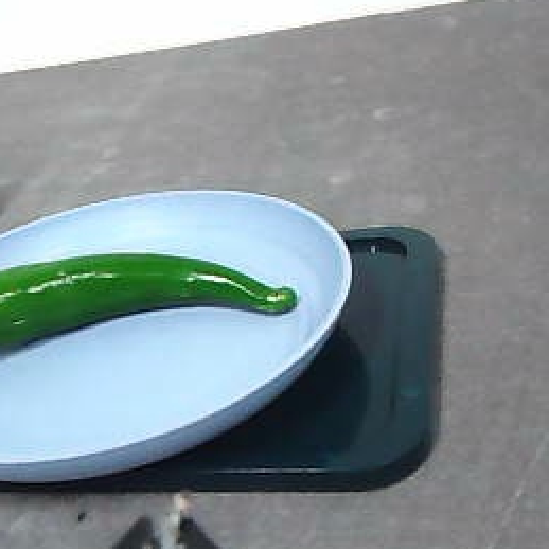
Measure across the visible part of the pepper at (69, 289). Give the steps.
True size ≈ 2.9 cm
Opposite edges: (65, 258), (75, 327)
Size in pixels = √((75 − 65)² + (327 − 258)²) = 70 px
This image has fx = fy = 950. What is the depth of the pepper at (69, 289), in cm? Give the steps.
Depth = focal length × true size / size in pixels = 950 × 2.9 / 70 = 39.4 cm
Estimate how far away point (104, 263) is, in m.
0.399
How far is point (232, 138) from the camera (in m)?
0.560
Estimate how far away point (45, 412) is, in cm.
36.5
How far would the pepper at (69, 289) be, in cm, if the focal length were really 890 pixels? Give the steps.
Depth = focal length × true size / size in pixels = 890 × 2.9 / 70 = 36.9 cm
